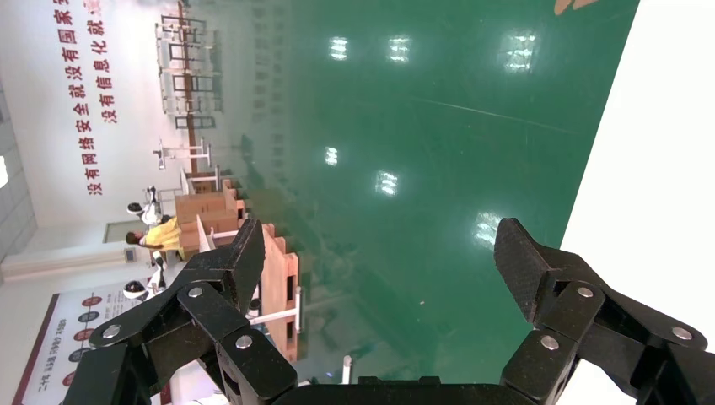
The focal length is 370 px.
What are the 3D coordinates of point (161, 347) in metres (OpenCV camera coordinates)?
(-0.053, 0.038, 0.098)

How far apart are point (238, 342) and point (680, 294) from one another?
13.23 inches

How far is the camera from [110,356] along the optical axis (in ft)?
0.274

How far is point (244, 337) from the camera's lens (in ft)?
0.287

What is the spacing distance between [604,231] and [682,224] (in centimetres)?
5.4

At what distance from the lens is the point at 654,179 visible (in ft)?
0.922

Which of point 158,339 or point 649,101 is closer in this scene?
point 158,339

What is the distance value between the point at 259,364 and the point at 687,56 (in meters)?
0.340

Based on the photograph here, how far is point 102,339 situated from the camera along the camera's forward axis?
3.52 inches

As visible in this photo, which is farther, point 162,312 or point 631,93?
point 631,93

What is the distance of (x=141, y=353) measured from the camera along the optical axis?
0.093m

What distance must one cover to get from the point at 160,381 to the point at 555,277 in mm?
119

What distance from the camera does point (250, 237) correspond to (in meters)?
0.142

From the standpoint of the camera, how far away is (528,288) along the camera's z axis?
127mm

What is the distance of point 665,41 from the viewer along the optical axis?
0.872ft

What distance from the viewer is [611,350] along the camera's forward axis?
0.325ft

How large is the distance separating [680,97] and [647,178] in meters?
0.061

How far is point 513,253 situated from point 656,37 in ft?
0.833

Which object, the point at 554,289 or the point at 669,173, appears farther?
the point at 669,173

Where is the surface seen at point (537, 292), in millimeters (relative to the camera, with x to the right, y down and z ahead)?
(59, 28, 121)

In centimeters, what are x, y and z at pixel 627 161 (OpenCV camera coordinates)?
(21.9, -3.7, 29.5)
